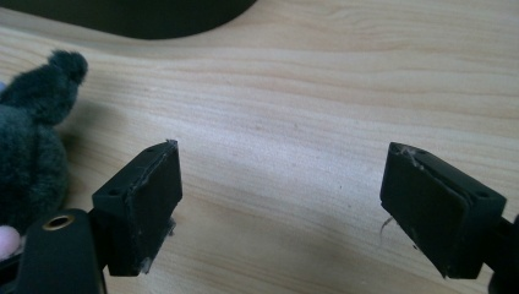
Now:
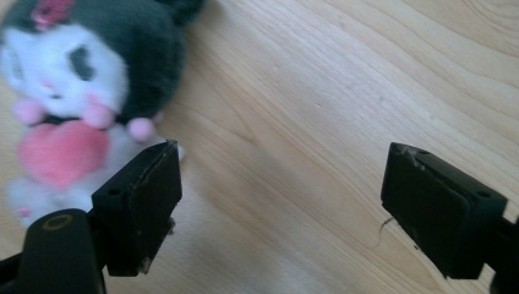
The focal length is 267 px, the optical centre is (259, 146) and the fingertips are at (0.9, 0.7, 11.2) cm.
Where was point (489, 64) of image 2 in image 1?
[376, 62]
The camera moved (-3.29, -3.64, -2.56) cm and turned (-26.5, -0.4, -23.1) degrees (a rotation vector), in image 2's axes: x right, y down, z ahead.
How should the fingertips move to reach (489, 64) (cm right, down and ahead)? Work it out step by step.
Match in image 1: (376, 62)
Lens distortion: small
With the camera's turn undone = (376, 62) rotated by (26.5, 0.4, 23.1) degrees = (467, -30)
Parallax in y = -30 − 64 = -94 px
Pixels from centre = -30 − 146 = -176 px
Depth = (focal length × move down − pixels from centre × move ahead) ÷ parallax = (267 × (-3.64) − (-176) × (-2.56)) ÷ (-94) = (-971.88 − 450.56) ÷ (-94) = -1422.44 ÷ (-94) = 15.1 cm
Right of the camera = (x − centre x) × depth ÷ focal length = (489 − 259) × 15.1 ÷ 267 = 13.0 cm
Down from the camera = (y − centre y) × depth ÷ focal length = (64 − 146) × 15.1 ÷ 267 = -4.6 cm
Offset = (right, down, depth) − fingertips = (13.0, -4.6, 15.1) − (0.9, 0.7, 11.2) = (12.1, -5.3, 3.9) cm
Would the fingertips close on that exact spot? no
